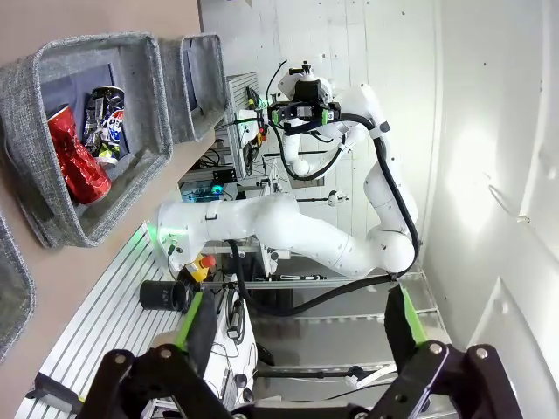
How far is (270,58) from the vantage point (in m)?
3.112

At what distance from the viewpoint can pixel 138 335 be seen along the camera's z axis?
71.2 centimetres

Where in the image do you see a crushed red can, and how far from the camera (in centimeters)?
[77, 162], 31.1 centimeters

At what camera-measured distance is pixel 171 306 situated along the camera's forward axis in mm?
752

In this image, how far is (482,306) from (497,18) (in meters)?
2.393

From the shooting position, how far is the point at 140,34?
0.367 m

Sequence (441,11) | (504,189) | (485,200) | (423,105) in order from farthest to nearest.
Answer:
(423,105), (441,11), (485,200), (504,189)

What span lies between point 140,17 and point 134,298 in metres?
0.641

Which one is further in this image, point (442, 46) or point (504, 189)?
point (442, 46)

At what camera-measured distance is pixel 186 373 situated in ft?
0.300

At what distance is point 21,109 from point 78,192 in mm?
149

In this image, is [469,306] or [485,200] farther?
[469,306]

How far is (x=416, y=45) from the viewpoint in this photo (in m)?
2.866

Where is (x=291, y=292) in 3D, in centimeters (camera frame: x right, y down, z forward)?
(7.4, 77.8, 310.4)

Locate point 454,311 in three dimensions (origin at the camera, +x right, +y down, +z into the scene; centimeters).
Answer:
(180.9, 102.0, 292.2)

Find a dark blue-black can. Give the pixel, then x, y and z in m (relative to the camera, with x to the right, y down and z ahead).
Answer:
(106, 122), at (-0.241, -0.125, 0.371)

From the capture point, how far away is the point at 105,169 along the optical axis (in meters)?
0.387

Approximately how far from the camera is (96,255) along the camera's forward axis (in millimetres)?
404

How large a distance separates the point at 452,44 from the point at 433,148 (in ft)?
4.165
